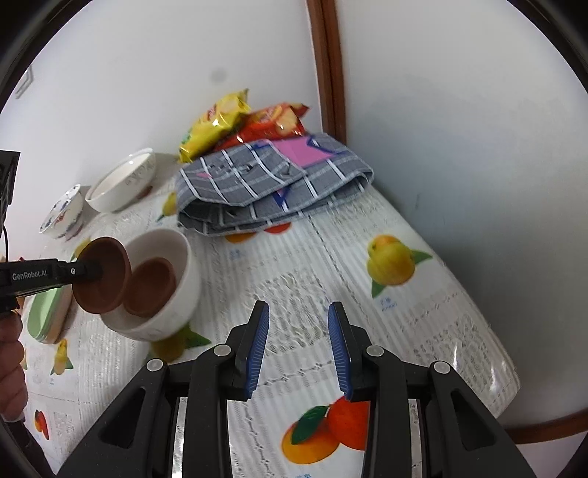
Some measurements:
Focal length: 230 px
[request] If I'm looking through this camera, how far away is the spot at (197, 109)? In cm, please. Answer in JSON.
[reply] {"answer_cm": 43.1}
[request] Using depth, how far is the spot at (132, 242) from the spot at (447, 319)? In cm, please. Answer in JSON.
[reply] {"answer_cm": 33.9}
[request] how far is the spot at (336, 321) from the spot at (307, 104) in real life
In cm, please. Answer in JSON.
[reply] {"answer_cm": 59.3}
[request] From where this photo was taken, how far away is the spot at (132, 242)? In cm, please. Answer in JSON.
[reply] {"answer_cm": 20.7}
[request] which is nearer, the spot at (307, 104) or the spot at (336, 321)
Answer in JSON.
[reply] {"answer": "spot at (336, 321)"}
[request] Looking at this photo, what's the depth of the spot at (112, 235)? In cm, please. Answer in JSON.
[reply] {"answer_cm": 31.9}
